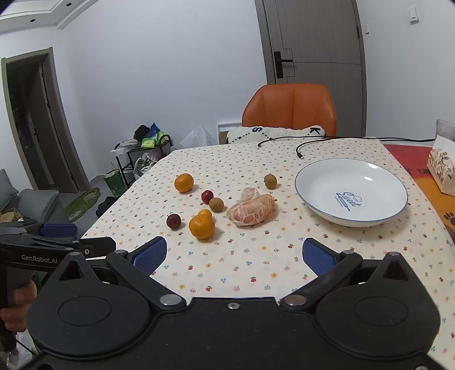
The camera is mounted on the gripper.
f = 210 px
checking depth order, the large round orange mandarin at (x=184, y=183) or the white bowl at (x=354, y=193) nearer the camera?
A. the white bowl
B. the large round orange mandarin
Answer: A.
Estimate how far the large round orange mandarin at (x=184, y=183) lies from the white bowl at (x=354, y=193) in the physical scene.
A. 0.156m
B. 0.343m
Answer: B.
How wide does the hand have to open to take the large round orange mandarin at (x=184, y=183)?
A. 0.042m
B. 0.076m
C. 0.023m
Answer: A.
